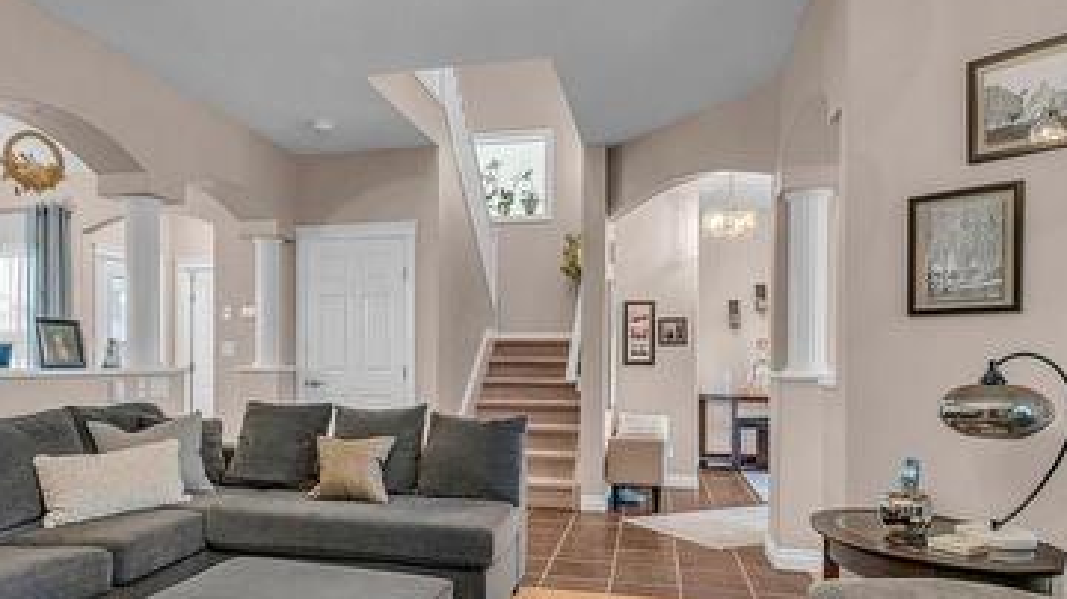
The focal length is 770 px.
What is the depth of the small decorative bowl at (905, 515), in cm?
232.0
